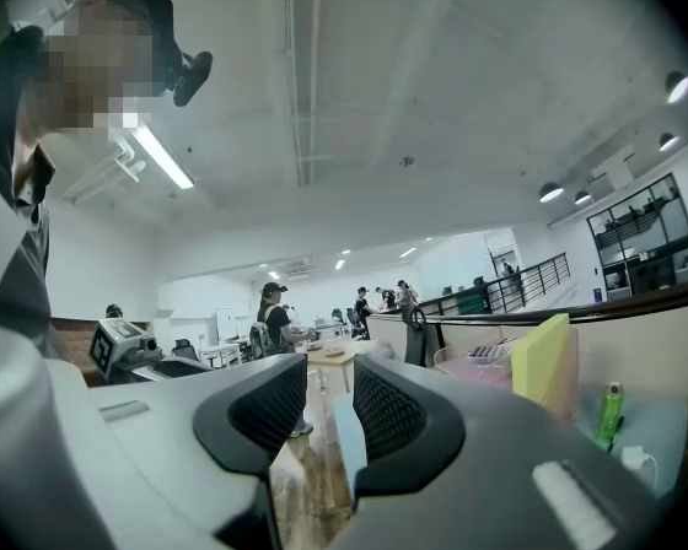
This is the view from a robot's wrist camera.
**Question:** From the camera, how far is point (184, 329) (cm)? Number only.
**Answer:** 291.9

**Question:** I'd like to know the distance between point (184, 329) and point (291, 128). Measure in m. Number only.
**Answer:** 4.043

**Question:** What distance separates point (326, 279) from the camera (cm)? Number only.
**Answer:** 476.9

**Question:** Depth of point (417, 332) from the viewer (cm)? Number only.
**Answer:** 124.5

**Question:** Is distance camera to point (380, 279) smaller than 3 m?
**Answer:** no

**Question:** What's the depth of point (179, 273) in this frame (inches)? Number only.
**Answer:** 93.6

